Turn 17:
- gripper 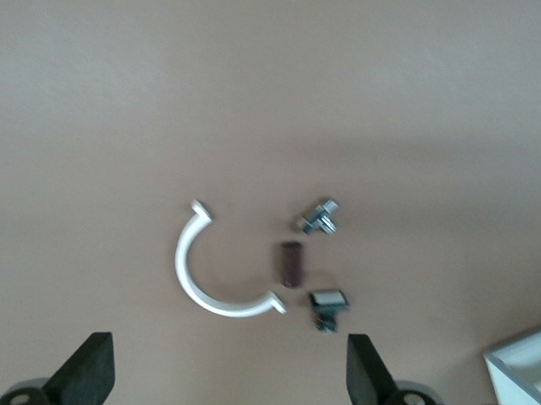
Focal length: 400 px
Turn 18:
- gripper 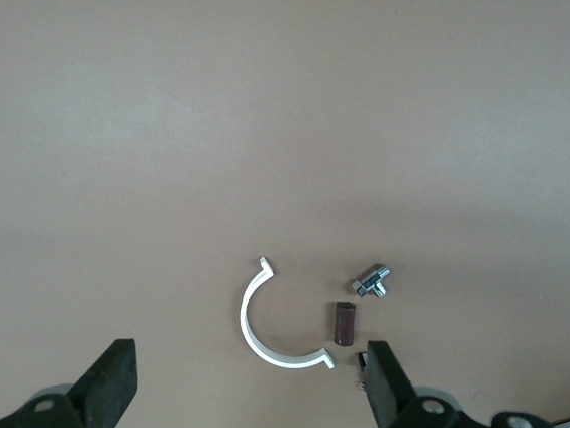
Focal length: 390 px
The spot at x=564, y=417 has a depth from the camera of 25.4 in.
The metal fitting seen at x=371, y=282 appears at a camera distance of 23.1 in.
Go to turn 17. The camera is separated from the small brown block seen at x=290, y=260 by 21.8 in.
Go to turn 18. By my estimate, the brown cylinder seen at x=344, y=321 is 23.3 in from the camera.
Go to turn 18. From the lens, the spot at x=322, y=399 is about 24.8 in away.
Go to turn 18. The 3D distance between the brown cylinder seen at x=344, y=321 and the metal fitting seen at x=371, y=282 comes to 2.9 in.
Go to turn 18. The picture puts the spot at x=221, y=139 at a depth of 22.4 in.
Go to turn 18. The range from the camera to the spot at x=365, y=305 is 24.0 in.
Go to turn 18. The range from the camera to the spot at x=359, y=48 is 22.0 in.
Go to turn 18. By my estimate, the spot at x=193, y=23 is 21.6 in from the camera.
